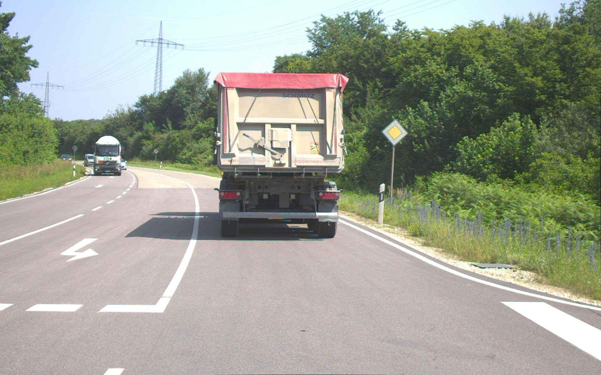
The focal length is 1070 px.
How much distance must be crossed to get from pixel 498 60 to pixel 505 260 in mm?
31535

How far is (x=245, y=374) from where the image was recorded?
807 cm

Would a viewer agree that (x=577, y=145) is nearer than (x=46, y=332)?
No

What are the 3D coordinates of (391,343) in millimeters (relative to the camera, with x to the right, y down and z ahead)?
(834, 1424, 9621)

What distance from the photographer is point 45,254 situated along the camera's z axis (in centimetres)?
1804

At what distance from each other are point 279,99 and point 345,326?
436 inches

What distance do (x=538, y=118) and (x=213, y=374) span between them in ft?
118

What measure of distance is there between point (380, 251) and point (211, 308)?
27.0ft

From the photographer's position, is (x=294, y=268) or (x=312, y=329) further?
(x=294, y=268)

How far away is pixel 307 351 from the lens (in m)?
9.15

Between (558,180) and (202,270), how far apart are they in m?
15.5

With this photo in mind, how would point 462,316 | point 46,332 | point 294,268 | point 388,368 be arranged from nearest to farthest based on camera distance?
point 388,368 → point 46,332 → point 462,316 → point 294,268

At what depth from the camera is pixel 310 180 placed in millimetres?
20915

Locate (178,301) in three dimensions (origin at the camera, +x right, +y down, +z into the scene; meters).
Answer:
(-1.38, 1.35, 12.36)

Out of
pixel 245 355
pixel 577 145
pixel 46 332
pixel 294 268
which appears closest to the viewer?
pixel 245 355

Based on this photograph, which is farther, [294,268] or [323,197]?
[323,197]

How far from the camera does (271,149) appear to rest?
20.8 metres

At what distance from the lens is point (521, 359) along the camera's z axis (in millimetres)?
8854

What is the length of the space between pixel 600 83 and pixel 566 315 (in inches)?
1456

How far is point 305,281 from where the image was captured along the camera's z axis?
14.6 meters

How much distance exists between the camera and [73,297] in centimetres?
1256

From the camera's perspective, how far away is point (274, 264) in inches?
664

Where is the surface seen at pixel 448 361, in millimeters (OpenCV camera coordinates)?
(1211, 1433, 8680)
